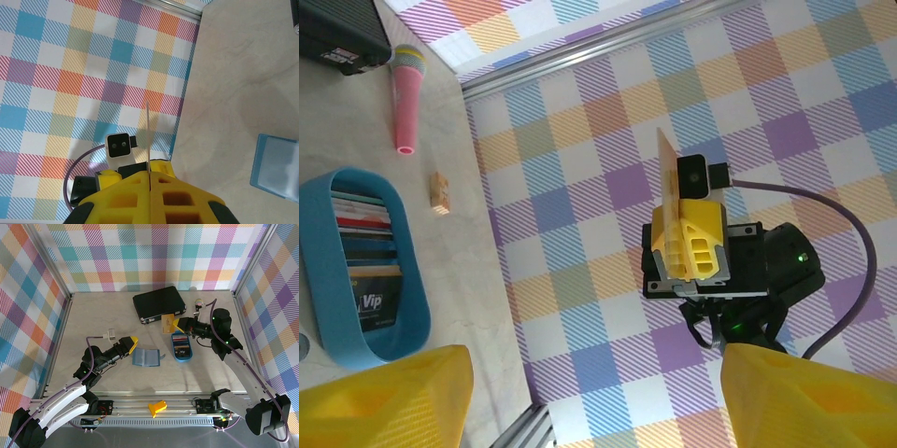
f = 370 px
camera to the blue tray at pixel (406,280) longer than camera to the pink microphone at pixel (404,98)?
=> No
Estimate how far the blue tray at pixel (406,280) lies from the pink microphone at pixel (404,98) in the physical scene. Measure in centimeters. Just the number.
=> 27.9
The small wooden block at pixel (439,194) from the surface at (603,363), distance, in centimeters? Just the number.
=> 46.8
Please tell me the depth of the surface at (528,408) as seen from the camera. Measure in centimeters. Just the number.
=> 70.4
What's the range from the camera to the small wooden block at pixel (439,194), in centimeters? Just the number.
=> 56.2
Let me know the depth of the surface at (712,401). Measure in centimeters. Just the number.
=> 72.2
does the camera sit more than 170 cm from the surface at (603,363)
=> No
